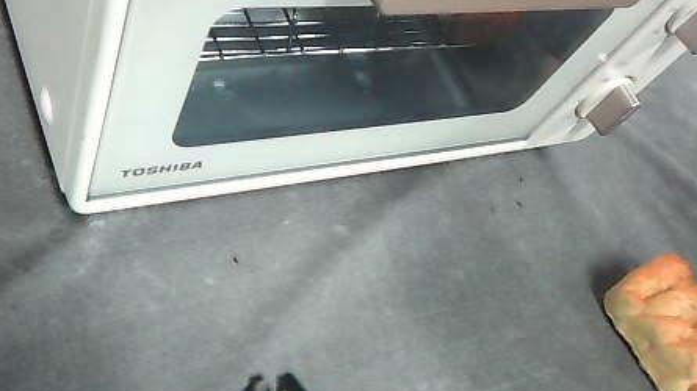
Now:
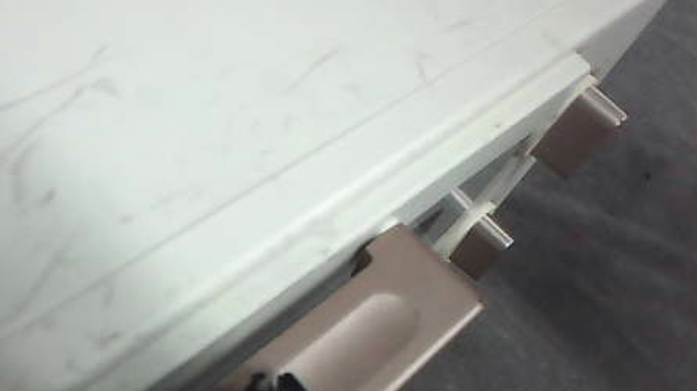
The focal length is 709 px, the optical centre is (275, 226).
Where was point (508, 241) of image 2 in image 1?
[635, 106]
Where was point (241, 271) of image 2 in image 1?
out of view
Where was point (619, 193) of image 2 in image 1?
out of view
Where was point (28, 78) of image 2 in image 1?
out of view
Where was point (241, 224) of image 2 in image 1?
out of view
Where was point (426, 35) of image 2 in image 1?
out of view
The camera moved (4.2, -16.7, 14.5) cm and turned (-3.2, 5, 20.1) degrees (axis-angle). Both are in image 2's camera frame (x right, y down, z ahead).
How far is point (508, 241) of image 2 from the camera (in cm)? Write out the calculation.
Match in image 1: (635, 106)
Lens distortion: small
Corrected for the turn = (635, 106) rotated by (3.2, -5, -20.1) degrees = (499, -33)
Parallax in y = -33 − 241 = -274 px
Pixels from centre = -33 − 226 = -259 px
Depth = (focal length × move down − pixels from centre × move ahead) / parallax = (709 × (-16.7) − (-259) × 14.5) / (-274) = (-11840.3 − (-3755.5)) / (-274) = -8084.8 / (-274) = 29.5 cm
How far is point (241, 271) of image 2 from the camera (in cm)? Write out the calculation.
Match in image 1: out of view, so can't triangulate
Depth ≈ 12.9 cm
